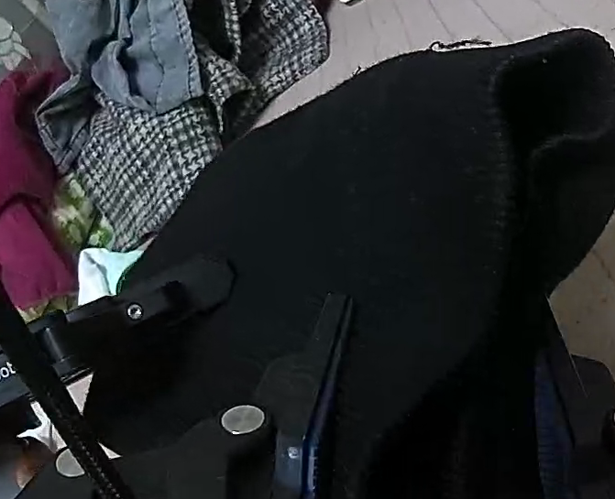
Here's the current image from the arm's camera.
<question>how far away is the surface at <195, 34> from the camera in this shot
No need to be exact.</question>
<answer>0.59 m</answer>
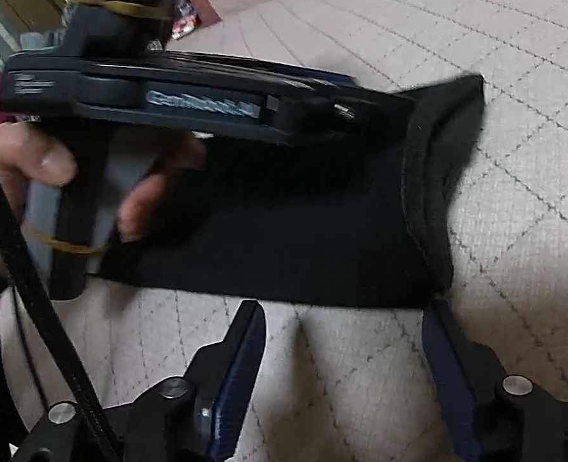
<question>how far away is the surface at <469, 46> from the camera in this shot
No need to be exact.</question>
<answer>0.23 m</answer>
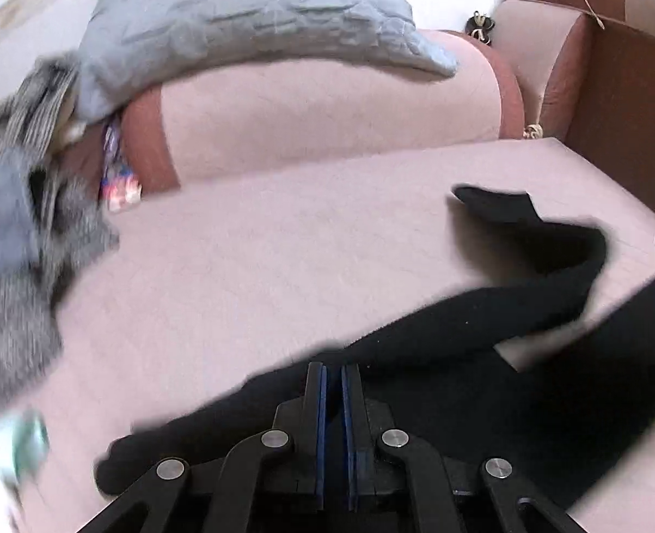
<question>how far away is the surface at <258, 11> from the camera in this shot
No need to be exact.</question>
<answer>0.40 m</answer>
